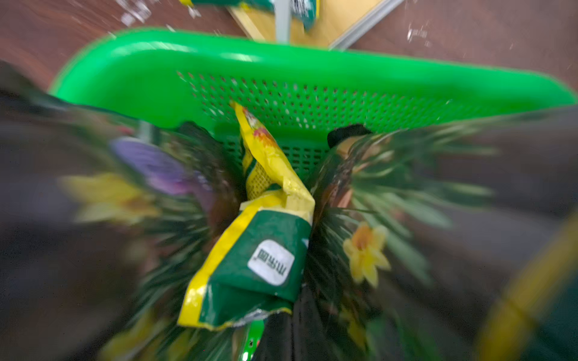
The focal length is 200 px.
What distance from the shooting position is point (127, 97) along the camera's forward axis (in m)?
0.14

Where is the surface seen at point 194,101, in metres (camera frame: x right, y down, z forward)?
(-0.079, -0.057, 0.167)

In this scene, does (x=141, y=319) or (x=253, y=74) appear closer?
(x=141, y=319)

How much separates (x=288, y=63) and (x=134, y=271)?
0.12 meters

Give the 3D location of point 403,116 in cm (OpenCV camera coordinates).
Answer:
(9.6, -4.7, 17.2)

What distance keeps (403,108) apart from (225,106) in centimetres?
14.5

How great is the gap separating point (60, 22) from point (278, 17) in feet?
0.76

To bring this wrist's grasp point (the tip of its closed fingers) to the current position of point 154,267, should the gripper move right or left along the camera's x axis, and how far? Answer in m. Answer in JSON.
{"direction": "left", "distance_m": 0.046}

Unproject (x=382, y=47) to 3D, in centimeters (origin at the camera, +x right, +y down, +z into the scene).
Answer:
(10.6, -13.7, 23.3)

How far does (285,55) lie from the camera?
127 mm

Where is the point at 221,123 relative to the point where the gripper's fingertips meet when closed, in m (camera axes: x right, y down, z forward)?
(-0.067, -0.098, 0.099)

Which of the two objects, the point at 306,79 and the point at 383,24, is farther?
the point at 383,24

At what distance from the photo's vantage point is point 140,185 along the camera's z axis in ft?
0.24

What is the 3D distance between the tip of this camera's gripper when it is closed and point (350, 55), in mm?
132

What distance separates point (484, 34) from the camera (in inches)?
9.58

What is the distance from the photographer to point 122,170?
0.230ft

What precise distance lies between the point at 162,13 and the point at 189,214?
232 millimetres

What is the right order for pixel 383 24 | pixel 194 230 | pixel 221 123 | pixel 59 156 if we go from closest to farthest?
pixel 59 156
pixel 194 230
pixel 221 123
pixel 383 24

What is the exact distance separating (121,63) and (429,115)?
225 mm

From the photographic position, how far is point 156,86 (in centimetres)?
14.5

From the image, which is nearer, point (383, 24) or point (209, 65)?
point (209, 65)

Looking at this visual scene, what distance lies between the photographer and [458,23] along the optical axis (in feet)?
0.79

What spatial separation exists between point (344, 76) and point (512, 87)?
0.11 metres

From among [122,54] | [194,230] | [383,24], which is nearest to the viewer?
[194,230]

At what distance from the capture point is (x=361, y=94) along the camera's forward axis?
151 mm

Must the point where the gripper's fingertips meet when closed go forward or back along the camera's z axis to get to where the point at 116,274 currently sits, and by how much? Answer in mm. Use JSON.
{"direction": "back", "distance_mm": 39}

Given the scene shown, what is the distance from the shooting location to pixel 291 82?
14.3 cm
